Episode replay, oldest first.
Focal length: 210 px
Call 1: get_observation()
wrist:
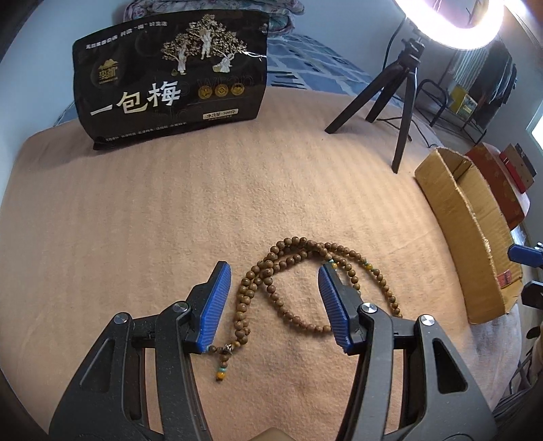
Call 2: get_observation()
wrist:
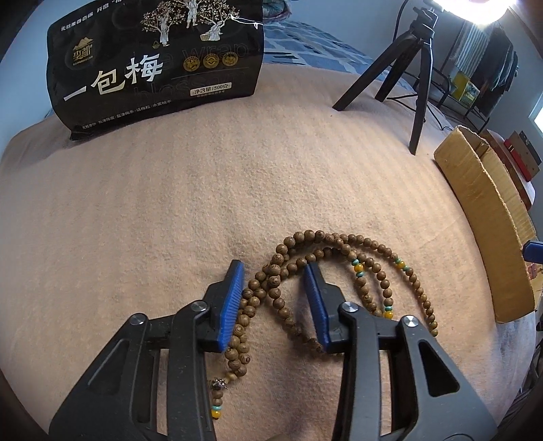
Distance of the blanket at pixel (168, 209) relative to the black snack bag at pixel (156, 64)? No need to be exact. Roughly 149mm
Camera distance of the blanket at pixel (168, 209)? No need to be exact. Roughly 132mm
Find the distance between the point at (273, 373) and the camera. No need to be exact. Roughly 91mm
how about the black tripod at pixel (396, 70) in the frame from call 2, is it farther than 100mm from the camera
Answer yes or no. Yes
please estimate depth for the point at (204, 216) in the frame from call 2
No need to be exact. Roughly 134mm
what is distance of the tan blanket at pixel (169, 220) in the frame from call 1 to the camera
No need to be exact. Roughly 170mm
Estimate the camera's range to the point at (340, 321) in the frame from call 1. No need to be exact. Roughly 76mm
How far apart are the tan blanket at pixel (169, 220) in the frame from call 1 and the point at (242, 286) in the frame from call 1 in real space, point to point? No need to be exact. Roughly 87mm
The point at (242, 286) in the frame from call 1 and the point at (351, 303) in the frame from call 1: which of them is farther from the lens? The point at (242, 286) in the frame from call 1
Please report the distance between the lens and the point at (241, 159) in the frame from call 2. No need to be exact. Roughly 164mm
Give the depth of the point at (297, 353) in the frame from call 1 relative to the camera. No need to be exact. Roughly 131mm
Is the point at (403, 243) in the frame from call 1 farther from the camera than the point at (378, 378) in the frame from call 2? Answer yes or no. Yes
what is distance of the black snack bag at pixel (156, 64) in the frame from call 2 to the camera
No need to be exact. Roughly 140mm
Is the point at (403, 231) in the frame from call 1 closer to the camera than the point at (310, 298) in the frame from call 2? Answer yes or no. No
